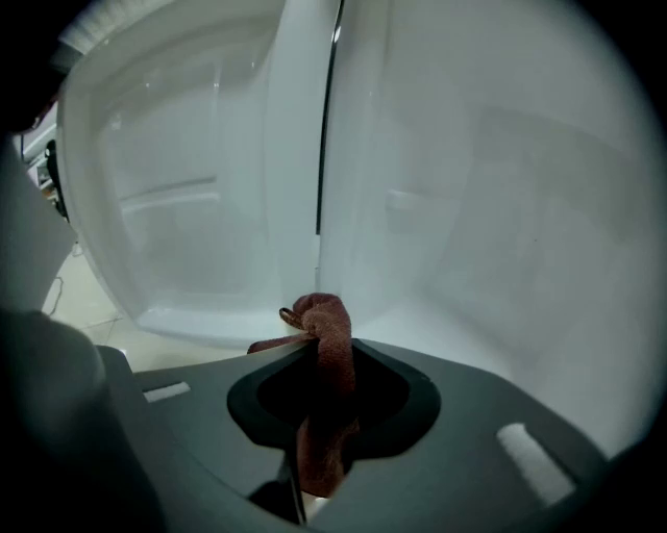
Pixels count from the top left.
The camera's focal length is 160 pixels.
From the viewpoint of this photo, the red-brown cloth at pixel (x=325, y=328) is 3.9 in away.
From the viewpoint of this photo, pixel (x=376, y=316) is 7.8 in away.
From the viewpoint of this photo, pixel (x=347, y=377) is 3.3 in away.
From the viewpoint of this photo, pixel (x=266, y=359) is 2.7 in away.
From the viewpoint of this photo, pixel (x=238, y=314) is 7.3 in away.
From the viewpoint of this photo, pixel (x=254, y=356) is 2.8 in away.
